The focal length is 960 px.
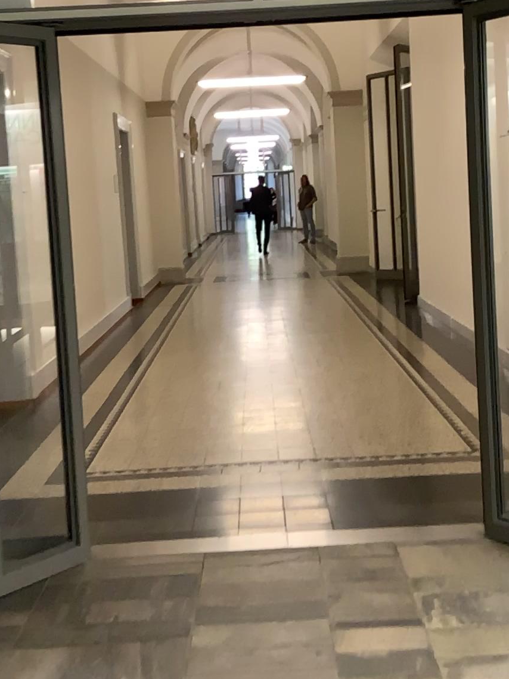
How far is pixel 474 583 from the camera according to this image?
3.46 metres

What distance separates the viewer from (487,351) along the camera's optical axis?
3.81 meters

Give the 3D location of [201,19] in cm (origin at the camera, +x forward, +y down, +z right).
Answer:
(369, -126, -21)

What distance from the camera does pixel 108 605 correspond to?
3.47 meters

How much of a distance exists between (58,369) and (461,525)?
1.75 metres

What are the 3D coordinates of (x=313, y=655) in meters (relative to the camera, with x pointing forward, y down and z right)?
(3.04, 0.96, 0.18)

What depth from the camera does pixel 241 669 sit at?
2.98 metres

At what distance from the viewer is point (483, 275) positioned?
12.4 feet

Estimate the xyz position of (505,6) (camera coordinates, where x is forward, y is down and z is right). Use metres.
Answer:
(3.43, -1.23, 0.93)

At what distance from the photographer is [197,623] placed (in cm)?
329

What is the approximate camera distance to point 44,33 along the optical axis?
3633mm

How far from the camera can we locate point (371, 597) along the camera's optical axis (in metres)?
3.40

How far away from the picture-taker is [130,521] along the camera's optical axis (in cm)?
430
